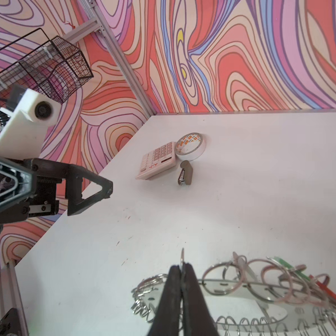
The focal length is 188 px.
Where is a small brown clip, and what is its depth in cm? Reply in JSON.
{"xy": [184, 173], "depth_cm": 46.7}
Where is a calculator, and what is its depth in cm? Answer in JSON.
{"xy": [157, 160], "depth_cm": 55.8}
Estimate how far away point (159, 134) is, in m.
0.72
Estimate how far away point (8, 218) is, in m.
0.19
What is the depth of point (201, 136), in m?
0.54
